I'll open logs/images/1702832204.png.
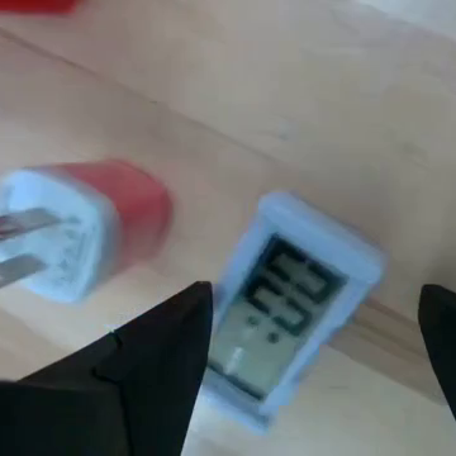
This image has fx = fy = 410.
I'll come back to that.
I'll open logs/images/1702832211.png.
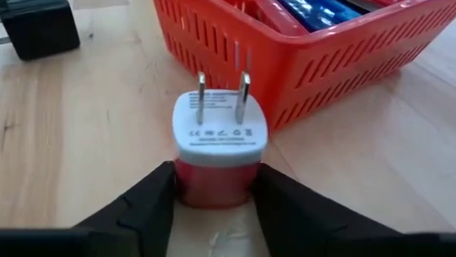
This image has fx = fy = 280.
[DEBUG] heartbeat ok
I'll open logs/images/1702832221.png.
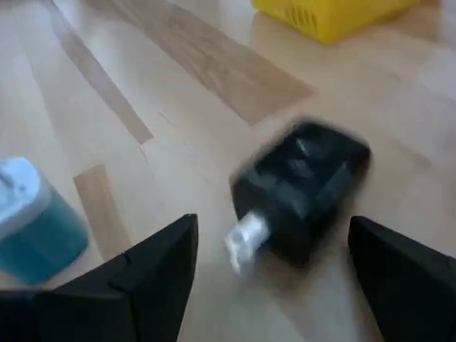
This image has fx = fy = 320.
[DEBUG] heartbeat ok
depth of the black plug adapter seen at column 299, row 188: 90 millimeters.
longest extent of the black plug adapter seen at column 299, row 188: 56 millimeters.
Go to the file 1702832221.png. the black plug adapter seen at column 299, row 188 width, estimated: 32 millimeters.
